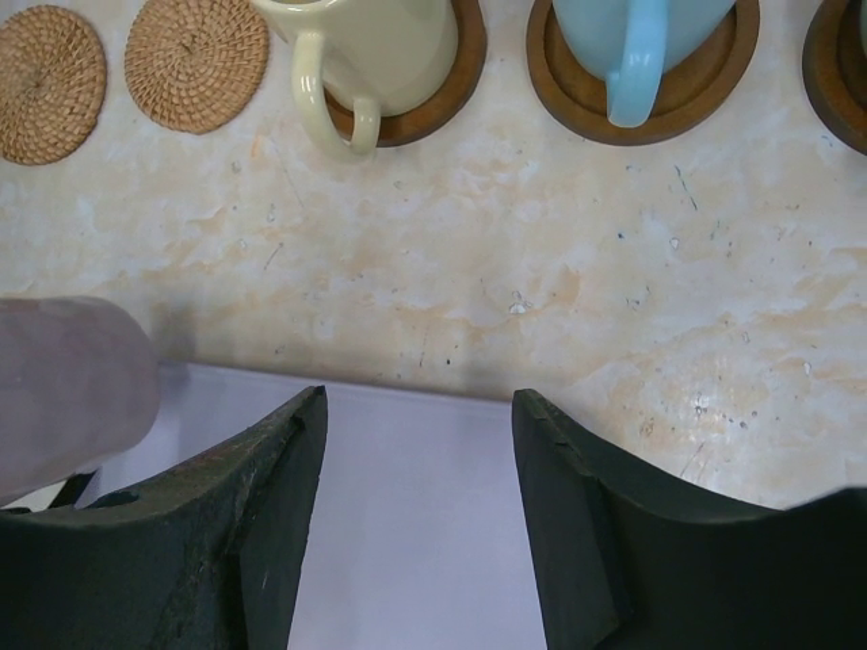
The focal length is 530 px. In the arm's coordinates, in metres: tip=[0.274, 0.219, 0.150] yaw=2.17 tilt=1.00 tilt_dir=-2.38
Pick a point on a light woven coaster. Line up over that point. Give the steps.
Light woven coaster: at (197, 53)
Where the gripper would land: (486, 393)
Gap right in the image ≈ -0.172 m
Gap up in the image ≈ 0.205 m
Image right, in the arm's axes = (cos(yaw), sin(yaw)) = (cos(2.17), sin(2.17)) = (-0.564, 0.826)
Image up, in the arm's axes = (-sin(yaw), cos(yaw)) = (-0.826, -0.564)
Move = gap right × image right + gap up × image up = -0.172 × (-0.564, 0.826) + 0.205 × (-0.826, -0.564) = (-0.072, -0.258) m
Goal = tip + move = (0.274, 0.219) + (-0.072, -0.258) = (0.202, -0.039) m
Distance to move = √((-0.072)² + (-0.258)²) = 0.268 m
Already lined up (within 0.02 m)? 0.268 ≥ 0.02, so no
